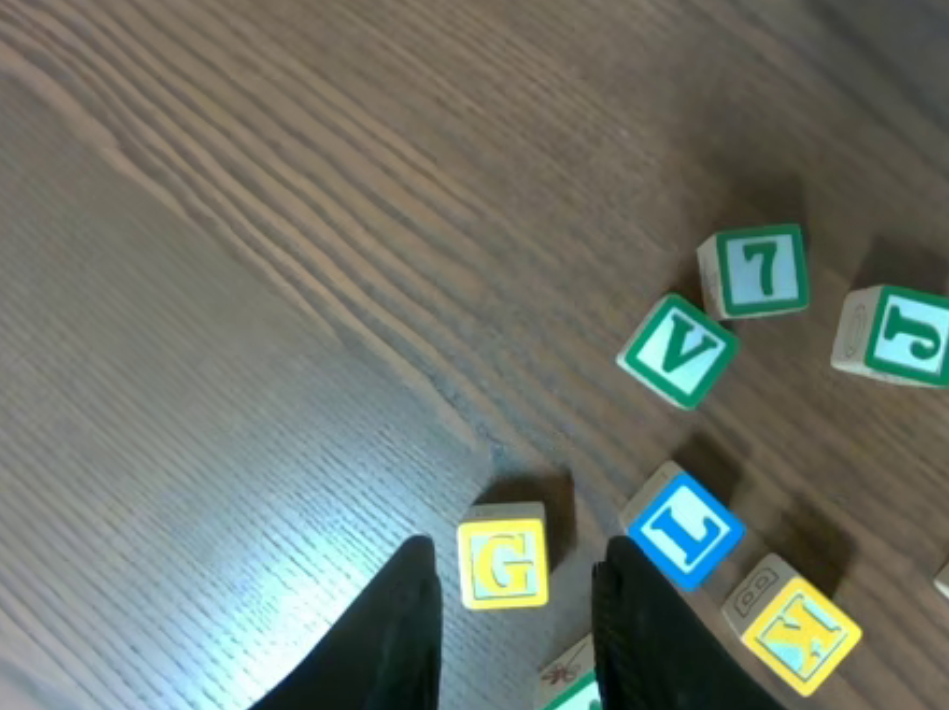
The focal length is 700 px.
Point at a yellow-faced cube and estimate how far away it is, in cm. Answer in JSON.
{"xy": [502, 551], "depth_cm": 24.3}
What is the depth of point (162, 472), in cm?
28.3
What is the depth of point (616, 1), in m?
0.28
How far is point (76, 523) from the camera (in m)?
0.28
